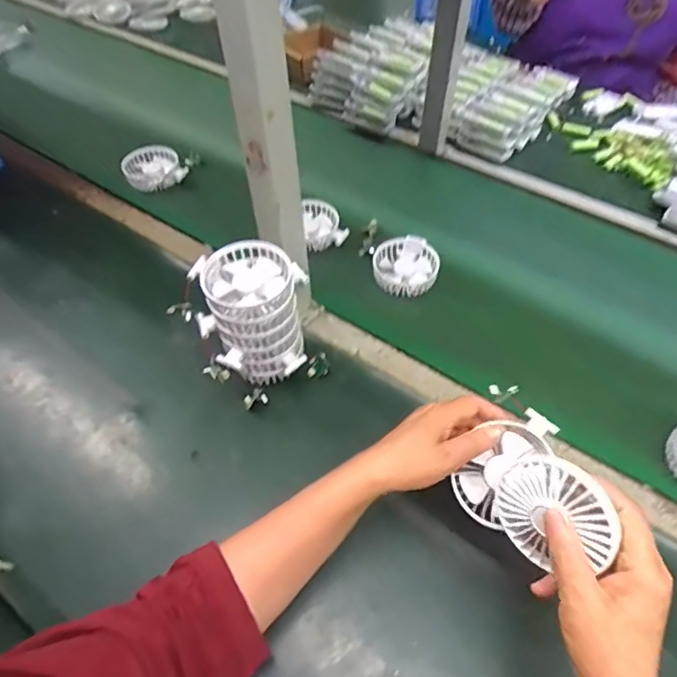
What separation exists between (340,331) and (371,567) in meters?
0.28

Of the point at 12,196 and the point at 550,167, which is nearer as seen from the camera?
the point at 12,196

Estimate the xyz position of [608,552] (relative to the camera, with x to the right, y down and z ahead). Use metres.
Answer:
(0.178, 0.141, 0.335)

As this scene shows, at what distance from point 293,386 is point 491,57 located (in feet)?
2.74

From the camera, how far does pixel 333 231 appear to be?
72.9 centimetres

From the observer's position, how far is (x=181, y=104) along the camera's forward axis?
1.26m

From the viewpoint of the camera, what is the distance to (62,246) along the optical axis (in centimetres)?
75.9

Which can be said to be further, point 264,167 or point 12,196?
point 12,196

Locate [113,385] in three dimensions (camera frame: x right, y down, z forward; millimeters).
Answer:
(-262, 54, 599)

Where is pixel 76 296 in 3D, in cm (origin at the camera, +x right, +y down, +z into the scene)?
(-35.7, -5.7, 70.4)

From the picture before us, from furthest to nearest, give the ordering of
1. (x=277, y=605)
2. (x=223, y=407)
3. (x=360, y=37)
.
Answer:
1. (x=360, y=37)
2. (x=223, y=407)
3. (x=277, y=605)

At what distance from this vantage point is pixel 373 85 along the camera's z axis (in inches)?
35.83

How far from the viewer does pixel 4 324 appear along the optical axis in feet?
2.26

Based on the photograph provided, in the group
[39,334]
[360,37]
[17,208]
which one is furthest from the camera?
[360,37]

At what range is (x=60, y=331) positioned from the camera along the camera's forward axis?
26.63 inches

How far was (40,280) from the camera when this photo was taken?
2.370 feet

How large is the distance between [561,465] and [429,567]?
0.21 meters

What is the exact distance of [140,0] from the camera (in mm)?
1176

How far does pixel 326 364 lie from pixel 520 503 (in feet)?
0.93

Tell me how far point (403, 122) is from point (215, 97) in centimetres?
60.9

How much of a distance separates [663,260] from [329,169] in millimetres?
610

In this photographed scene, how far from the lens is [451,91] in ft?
2.66

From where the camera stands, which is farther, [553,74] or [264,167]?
[553,74]
